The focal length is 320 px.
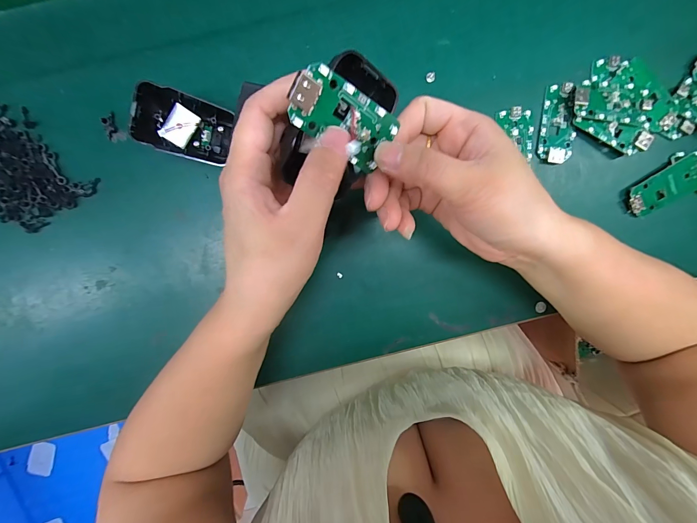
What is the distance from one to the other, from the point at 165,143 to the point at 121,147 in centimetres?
5.6

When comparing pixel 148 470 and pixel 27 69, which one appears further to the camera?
pixel 27 69

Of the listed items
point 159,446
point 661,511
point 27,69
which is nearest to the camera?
point 661,511

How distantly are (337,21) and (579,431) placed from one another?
33.4 centimetres

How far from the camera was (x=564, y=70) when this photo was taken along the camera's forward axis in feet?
0.869

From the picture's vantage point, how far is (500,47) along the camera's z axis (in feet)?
0.864

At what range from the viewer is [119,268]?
27.4 centimetres

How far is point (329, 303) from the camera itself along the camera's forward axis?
0.281 metres

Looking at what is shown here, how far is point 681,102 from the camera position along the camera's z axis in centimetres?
26.5

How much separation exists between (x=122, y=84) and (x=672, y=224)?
488 mm

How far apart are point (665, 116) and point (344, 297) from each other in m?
0.310

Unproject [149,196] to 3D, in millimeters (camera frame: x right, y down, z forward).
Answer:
(-173, -56, 275)

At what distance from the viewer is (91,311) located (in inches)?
10.77

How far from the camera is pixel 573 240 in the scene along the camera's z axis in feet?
0.601

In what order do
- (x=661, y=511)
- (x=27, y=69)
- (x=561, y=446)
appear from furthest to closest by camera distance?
(x=27, y=69)
(x=561, y=446)
(x=661, y=511)

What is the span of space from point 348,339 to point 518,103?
0.250 meters

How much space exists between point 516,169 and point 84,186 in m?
0.324

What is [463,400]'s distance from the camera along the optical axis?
0.200 meters

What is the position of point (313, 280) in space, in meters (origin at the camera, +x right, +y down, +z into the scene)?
(-0.030, 0.016, 0.274)

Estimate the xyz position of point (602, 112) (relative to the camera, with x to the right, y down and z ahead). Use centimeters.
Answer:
(20.9, -12.2, 26.0)

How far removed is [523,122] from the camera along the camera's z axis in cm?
26.8

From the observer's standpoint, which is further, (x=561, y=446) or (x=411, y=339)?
(x=411, y=339)

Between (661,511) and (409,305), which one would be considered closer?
(661,511)
